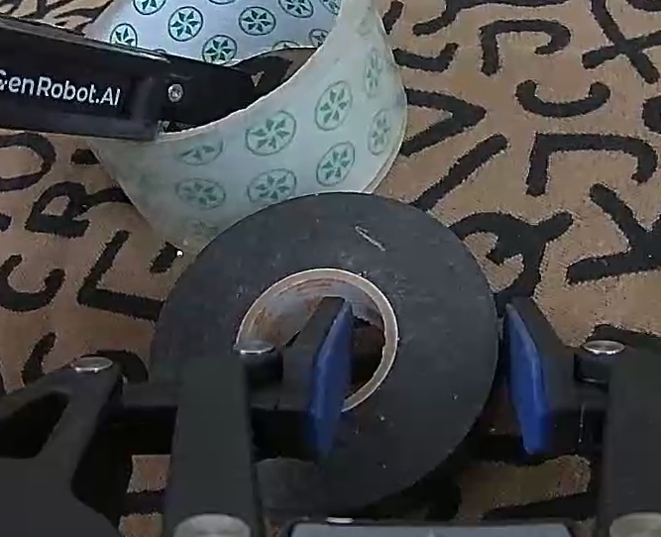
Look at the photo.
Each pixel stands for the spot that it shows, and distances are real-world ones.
[INFO] point-to-point distance the spot at pixel [482, 331]–the spot at pixel [78, 68]: 93 millimetres
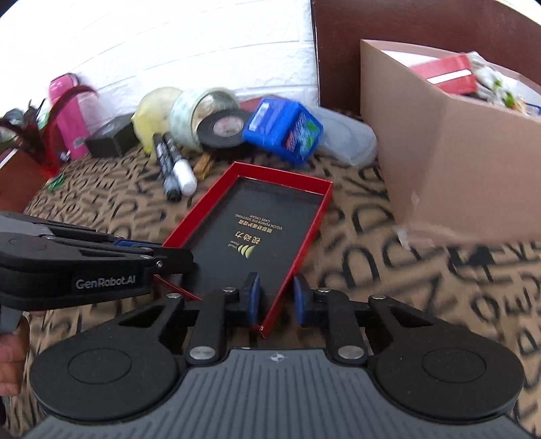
[INFO] point-to-point distance the spot at pixel [406, 202]–the spot at pixel [254, 128]: 164 millimetres
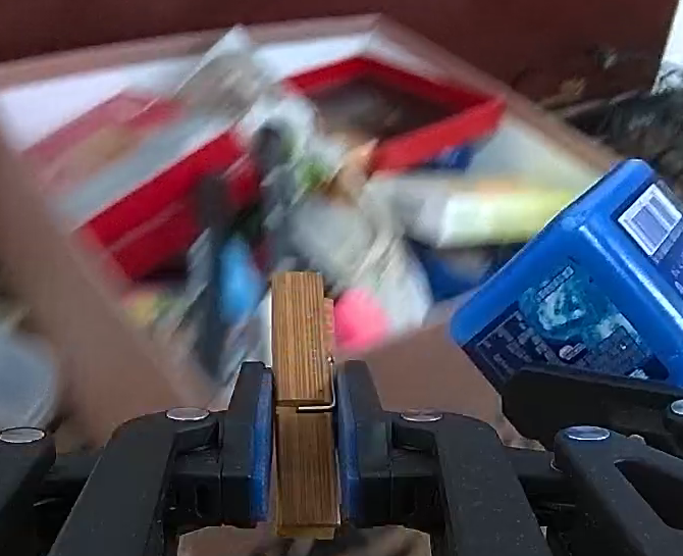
[INFO] point-to-point distance the spot at pixel [259, 223]–the spot at pixel [503, 103]: 200 millimetres
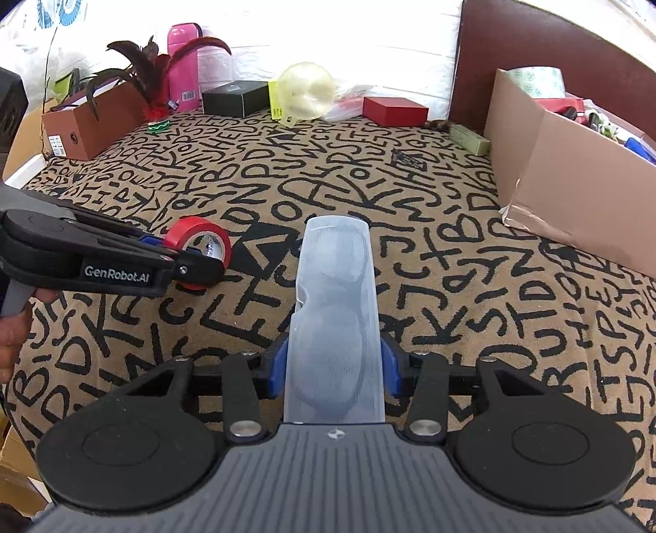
[INFO] point-to-point distance the spot at pixel [92, 143]–the spot at pixel [391, 86]: 540 millimetres
